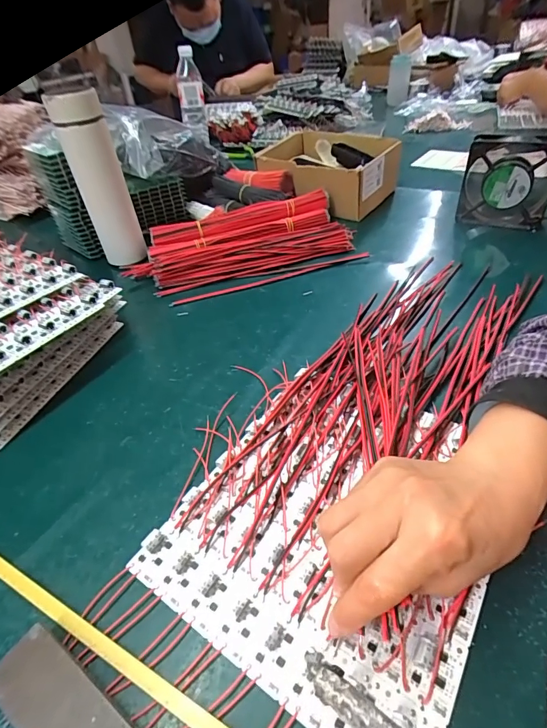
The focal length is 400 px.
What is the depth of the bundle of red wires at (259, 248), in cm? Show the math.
Edge pixels: (123, 273), (345, 225)
Real size ≈ 34.4 cm
Size in the image = √((345 - 123)² + (273 - 225)²) = 227 px
Distance from the camera = focal length · real size / size in the image = 400 · 34.4 / 227 = 60.6 cm
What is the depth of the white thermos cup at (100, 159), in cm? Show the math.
Edge pixels: (63, 77), (126, 267)
Real size ≈ 28.5 cm
Size in the image = √((126 - 63)² + (267 - 77)²) = 200 px
Distance from the camera = focal length · real size / size in the image = 400 · 28.5 / 200 = 57.0 cm
